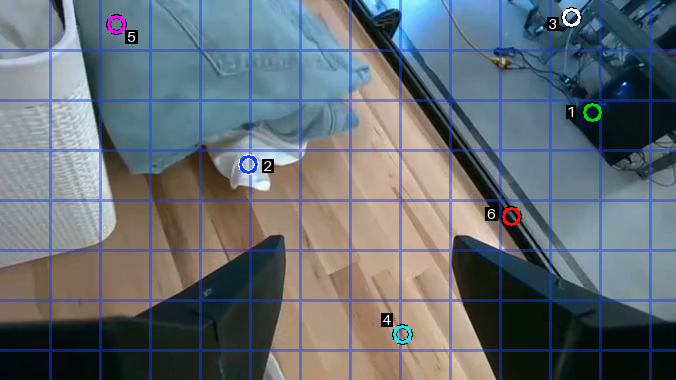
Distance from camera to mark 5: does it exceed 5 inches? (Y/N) Y
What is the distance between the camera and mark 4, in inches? 14.2
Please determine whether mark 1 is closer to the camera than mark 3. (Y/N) Y
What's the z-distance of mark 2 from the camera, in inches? 13.2
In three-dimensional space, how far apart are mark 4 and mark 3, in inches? 144.0
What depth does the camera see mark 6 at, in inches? 19.0
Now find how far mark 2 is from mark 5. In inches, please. 5.9
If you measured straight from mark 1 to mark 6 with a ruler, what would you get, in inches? 97.8
